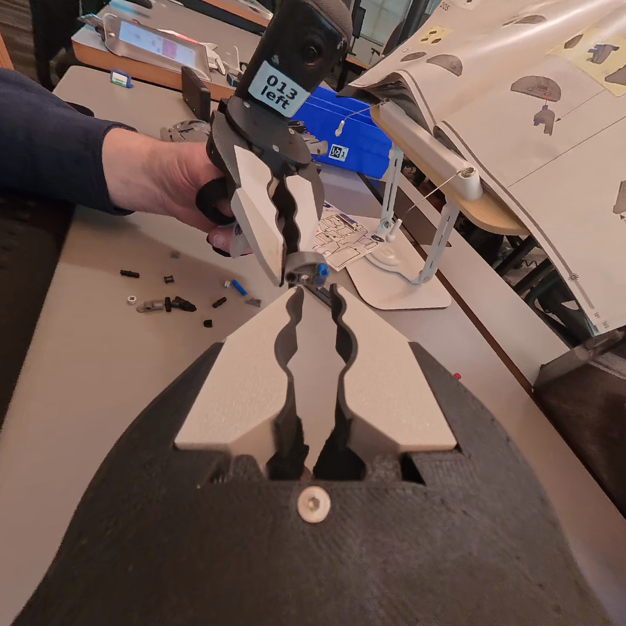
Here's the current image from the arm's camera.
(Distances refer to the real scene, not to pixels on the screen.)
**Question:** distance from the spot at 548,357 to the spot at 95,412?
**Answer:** 560 millimetres

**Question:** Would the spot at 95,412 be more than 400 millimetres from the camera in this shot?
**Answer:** No

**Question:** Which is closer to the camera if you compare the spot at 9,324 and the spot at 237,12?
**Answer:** The spot at 9,324

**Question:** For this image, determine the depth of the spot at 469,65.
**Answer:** 284 millimetres

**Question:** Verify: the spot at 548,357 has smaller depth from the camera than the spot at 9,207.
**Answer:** No

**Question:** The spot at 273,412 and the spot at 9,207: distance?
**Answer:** 370 millimetres

